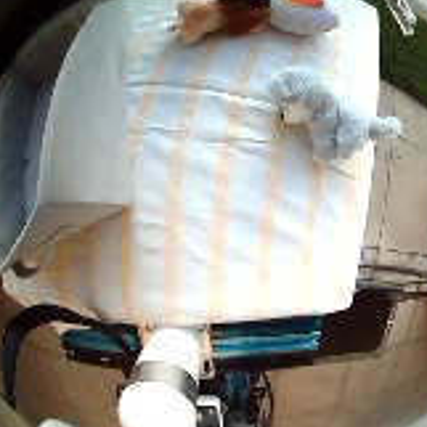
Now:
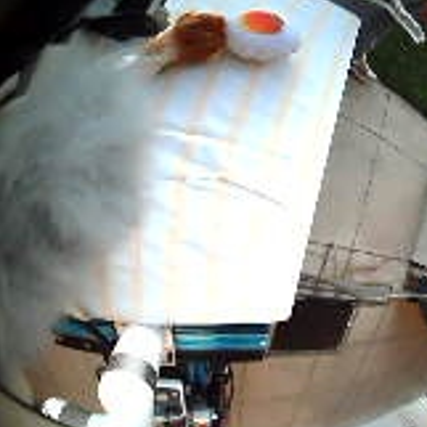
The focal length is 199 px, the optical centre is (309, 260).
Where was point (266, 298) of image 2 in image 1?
[332, 278]
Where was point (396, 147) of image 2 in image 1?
[408, 141]
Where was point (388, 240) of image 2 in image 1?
[412, 235]
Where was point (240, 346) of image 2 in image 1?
[289, 348]
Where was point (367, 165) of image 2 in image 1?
[383, 163]
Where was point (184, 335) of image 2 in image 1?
[222, 340]
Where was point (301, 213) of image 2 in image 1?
[357, 184]
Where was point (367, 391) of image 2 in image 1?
[401, 396]
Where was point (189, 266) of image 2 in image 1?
[239, 245]
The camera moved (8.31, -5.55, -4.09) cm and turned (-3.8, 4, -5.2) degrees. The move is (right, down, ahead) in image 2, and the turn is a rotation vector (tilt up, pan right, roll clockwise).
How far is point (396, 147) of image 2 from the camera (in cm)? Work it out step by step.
Match in image 1: (408, 141)
Lens distortion: too large to triangulate
Estimated depth ≈ 123.6 cm
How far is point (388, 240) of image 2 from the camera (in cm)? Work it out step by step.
Match in image 1: (412, 235)
Lens distortion: too large to triangulate
Estimated depth ≈ 145.2 cm
